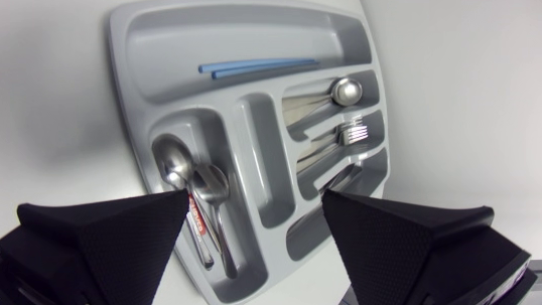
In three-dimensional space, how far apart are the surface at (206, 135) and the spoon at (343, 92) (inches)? 9.1 in
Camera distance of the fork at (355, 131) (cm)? 35.7 cm
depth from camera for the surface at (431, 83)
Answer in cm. 43.7 cm
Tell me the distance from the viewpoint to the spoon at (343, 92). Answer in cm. 32.9 cm
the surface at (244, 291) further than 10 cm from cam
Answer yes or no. Yes
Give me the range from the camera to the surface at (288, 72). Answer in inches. 10.3 in
